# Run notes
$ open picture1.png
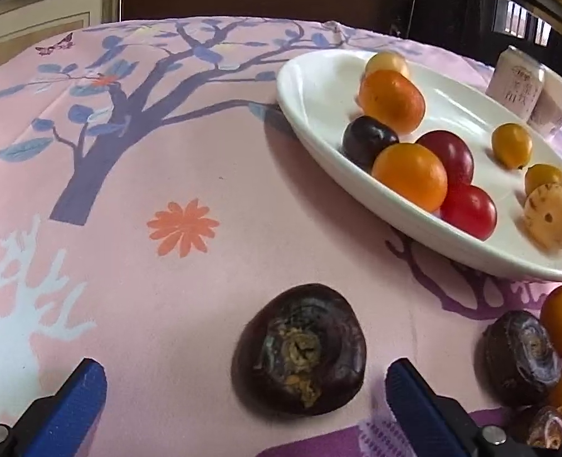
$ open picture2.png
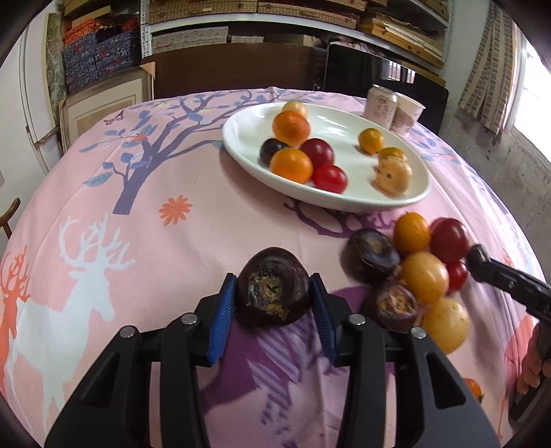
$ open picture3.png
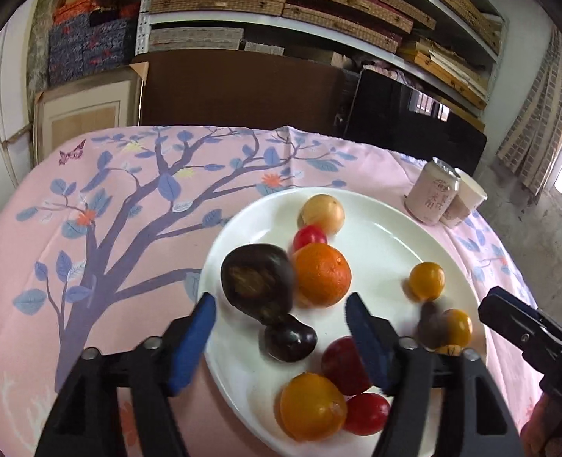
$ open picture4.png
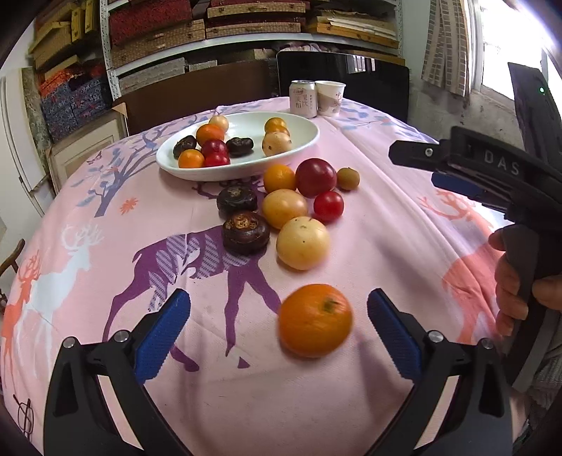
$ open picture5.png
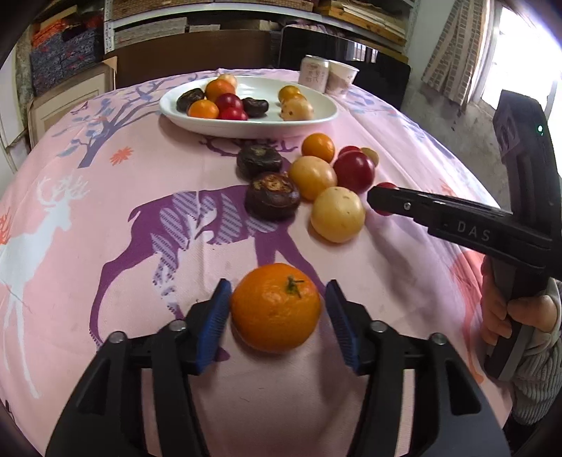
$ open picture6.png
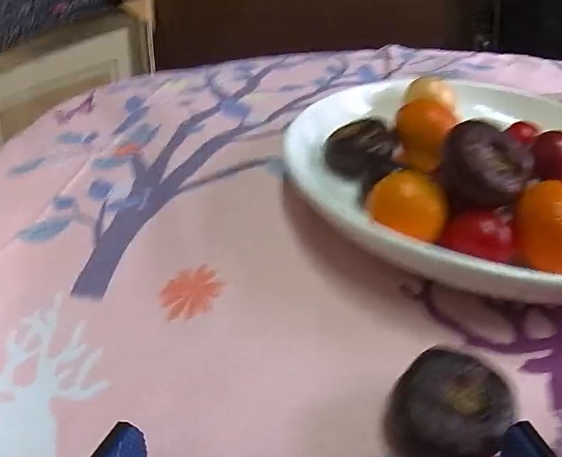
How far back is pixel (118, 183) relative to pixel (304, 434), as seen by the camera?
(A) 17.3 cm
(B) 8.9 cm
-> A
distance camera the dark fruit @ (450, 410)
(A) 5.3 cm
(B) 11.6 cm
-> B
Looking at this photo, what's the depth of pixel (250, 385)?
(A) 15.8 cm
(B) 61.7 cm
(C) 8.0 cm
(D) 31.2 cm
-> A
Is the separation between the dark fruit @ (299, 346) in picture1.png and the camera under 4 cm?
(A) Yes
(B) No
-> B
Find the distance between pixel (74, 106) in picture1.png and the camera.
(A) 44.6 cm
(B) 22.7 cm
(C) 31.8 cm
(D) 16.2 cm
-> B
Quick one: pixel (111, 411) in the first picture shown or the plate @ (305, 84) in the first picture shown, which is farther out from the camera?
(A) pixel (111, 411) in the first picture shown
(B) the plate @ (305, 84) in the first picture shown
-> B
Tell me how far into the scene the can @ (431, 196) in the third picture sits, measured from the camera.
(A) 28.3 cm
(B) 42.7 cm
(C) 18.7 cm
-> A
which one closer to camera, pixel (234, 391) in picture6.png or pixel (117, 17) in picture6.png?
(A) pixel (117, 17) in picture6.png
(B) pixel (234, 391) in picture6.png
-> B
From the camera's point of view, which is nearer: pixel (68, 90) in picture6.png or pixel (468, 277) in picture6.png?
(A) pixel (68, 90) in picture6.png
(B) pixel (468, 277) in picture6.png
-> B
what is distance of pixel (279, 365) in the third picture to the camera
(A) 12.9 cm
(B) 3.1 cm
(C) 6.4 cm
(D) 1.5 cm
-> A
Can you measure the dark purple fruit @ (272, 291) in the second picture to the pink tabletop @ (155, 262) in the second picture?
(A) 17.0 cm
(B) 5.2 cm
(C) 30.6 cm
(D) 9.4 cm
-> D
